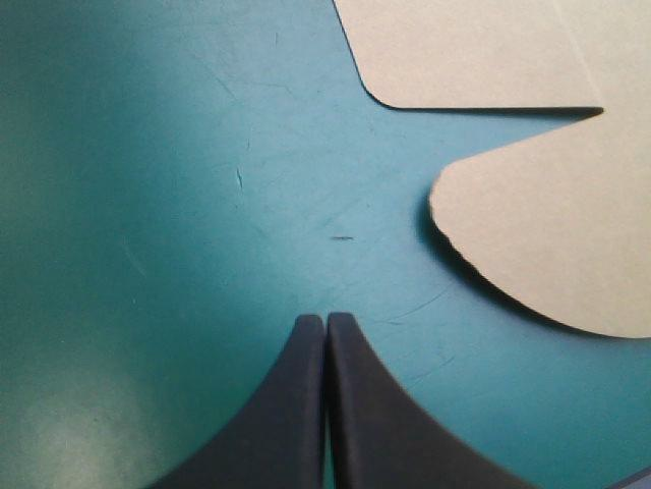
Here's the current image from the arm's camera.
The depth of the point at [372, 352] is 9.7 centimeters.
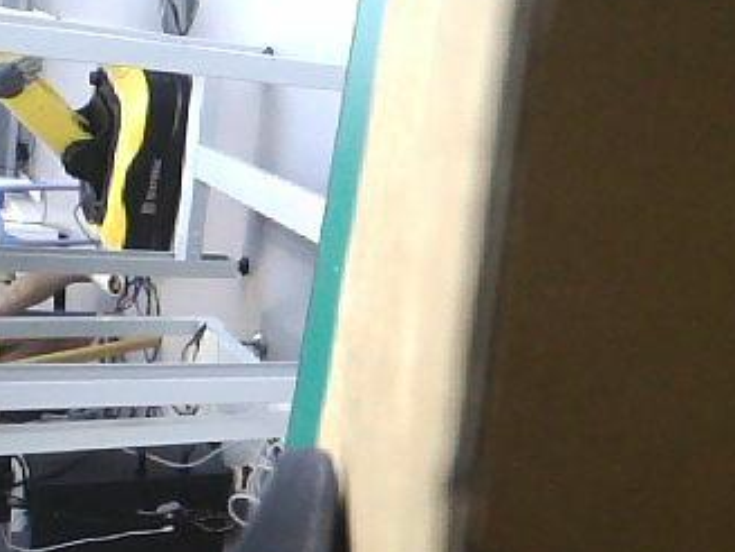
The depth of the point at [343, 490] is 10.6 centimeters.
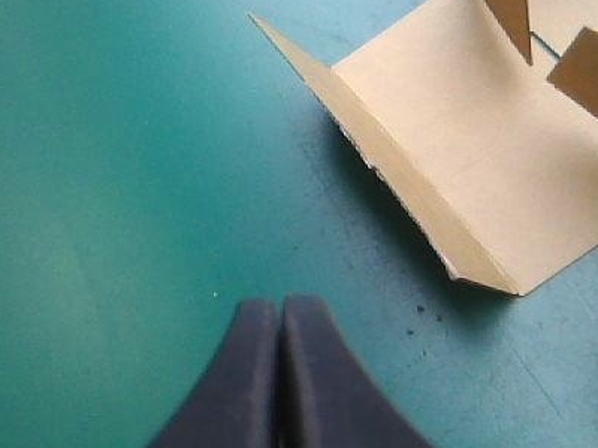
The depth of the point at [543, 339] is 38.0 centimeters.
